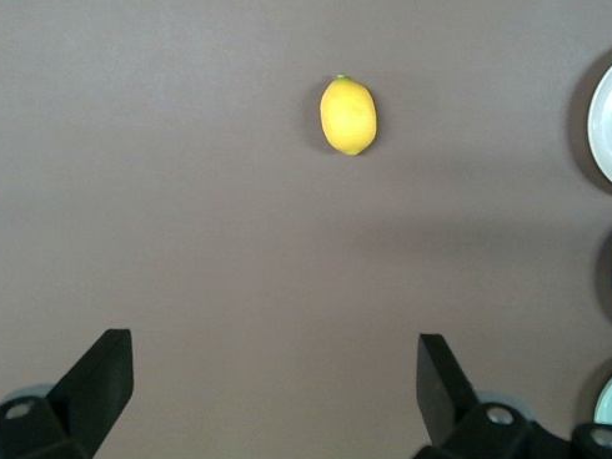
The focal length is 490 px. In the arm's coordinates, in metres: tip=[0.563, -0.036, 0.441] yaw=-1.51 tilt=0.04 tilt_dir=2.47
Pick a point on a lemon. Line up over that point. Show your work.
Lemon: at (347, 104)
Going straight down, the gripper lands at: (306, 184)
Error right in the picture ≈ 0.048 m
Error up in the picture ≈ 0.096 m
Picture right, in the arm's axes = (cos(yaw), sin(yaw)) = (cos(-1.51), sin(-1.51)) = (0.061, -0.998)
Picture up, in the arm's axes = (-sin(yaw), cos(yaw)) = (0.998, 0.061)
Move = error right × picture right + error up × picture up = 0.048 × (0.061, -0.998) + 0.096 × (0.998, 0.061) = (0.099, -0.042) m
Target = tip + move = (0.563, -0.036) + (0.099, -0.042) = (0.662, -0.078) m
Length of the move = √(0.099² + (-0.042)²) = 0.108 m
Lined up before moving (within 0.02 m)? 0.108 ≥ 0.02, so no
